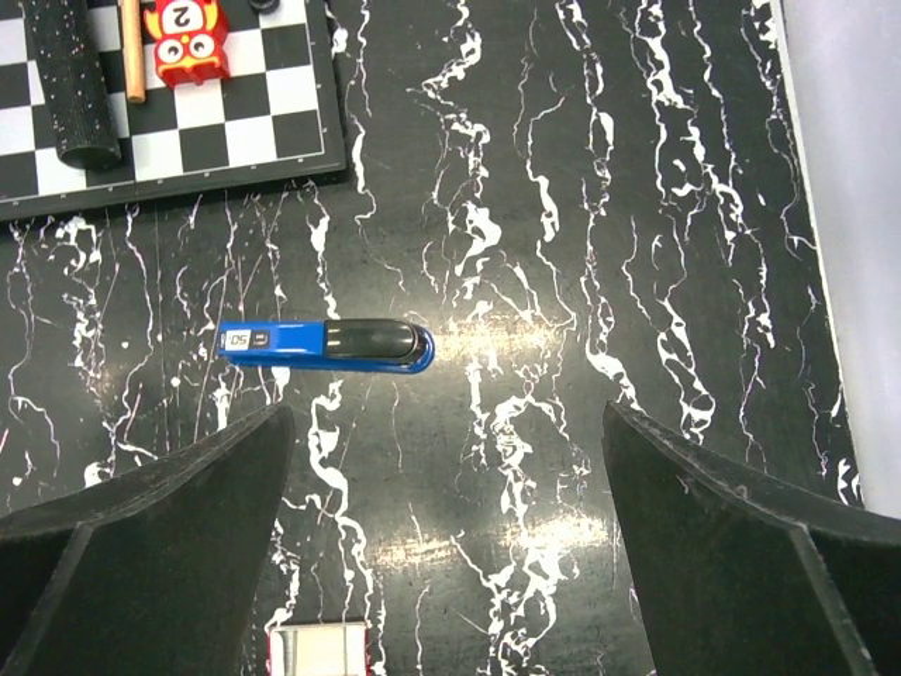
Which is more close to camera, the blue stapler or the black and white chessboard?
The blue stapler.
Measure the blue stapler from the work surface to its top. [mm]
Approx. 61 mm.
